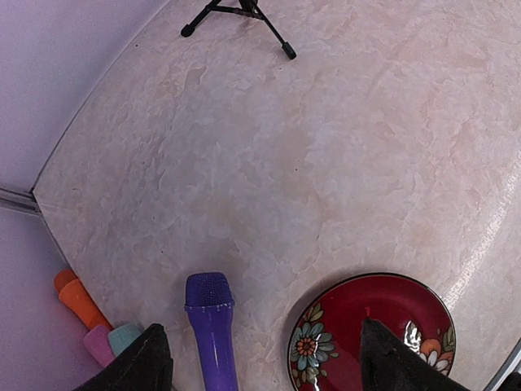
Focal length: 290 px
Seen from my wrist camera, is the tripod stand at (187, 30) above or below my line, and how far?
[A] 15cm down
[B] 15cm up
[B]
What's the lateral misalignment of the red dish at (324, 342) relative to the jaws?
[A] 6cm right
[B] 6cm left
[A]
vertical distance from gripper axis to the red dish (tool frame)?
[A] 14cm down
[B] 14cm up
[A]
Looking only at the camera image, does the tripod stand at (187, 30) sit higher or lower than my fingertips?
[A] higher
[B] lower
[A]
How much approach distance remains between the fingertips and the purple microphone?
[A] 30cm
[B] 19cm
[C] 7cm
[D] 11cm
[D]
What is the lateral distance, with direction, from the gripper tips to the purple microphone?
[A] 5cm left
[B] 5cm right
[A]
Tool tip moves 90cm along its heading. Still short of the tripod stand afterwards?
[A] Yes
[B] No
[B]
